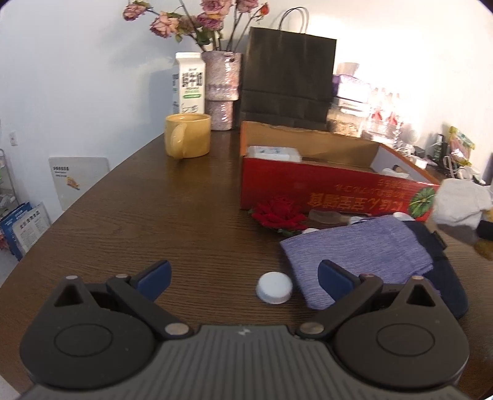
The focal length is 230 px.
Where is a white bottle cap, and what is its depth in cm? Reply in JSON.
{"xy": [274, 286], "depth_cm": 18.0}
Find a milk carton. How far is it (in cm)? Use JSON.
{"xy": [189, 68], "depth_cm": 50.8}
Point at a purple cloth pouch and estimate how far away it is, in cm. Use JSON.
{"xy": [380, 246], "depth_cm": 19.8}
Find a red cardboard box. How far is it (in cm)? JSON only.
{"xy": [336, 177], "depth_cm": 26.2}
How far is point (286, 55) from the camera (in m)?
0.53
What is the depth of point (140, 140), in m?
0.79
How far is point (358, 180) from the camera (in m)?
0.26
